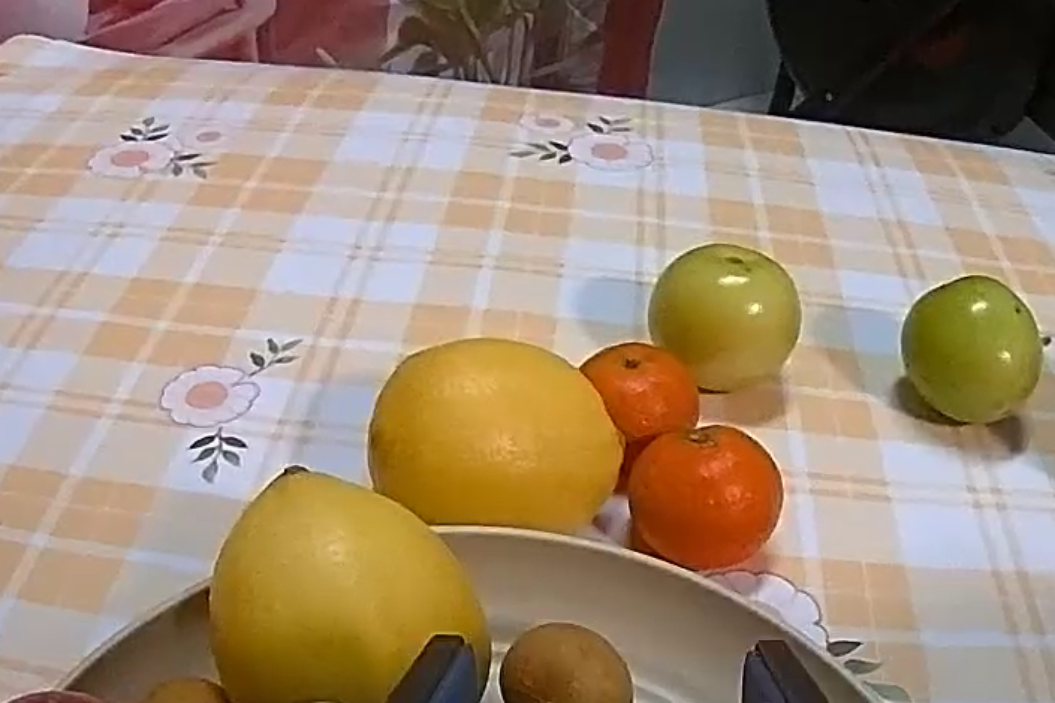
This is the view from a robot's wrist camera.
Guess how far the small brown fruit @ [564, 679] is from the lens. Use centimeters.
22.8 cm
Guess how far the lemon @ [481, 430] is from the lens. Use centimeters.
26.2 cm
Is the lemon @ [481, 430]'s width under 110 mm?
yep
